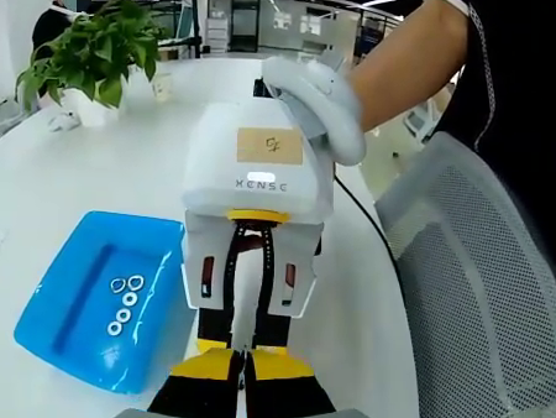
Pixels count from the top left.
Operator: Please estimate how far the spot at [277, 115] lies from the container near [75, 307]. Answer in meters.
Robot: 0.262 m.
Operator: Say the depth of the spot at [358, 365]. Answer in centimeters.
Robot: 20.3 cm.
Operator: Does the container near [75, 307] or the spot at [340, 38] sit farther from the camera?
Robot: The spot at [340, 38].
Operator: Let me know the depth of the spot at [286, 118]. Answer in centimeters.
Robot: 10.3 cm.
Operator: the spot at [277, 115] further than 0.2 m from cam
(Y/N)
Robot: N.
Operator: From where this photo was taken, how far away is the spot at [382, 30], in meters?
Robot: 4.382 m.
